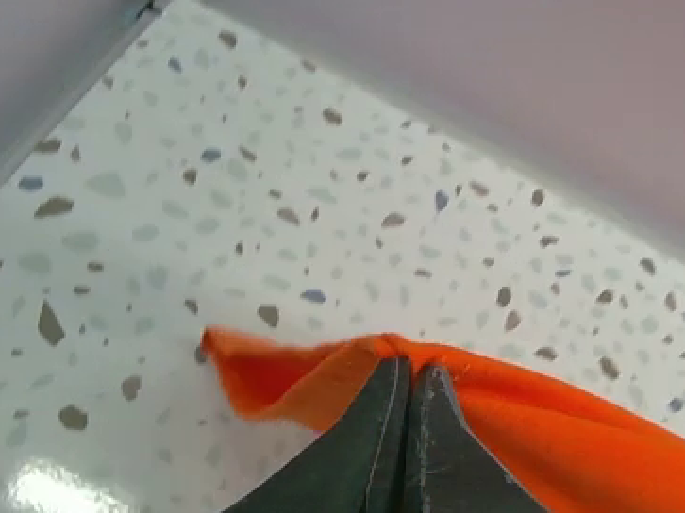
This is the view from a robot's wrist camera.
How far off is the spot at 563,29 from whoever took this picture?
roughly 59.2 centimeters
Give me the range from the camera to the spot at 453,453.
roughly 9.4 centimeters
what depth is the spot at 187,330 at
roughly 54.8 centimeters
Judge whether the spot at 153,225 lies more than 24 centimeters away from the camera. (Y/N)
Y
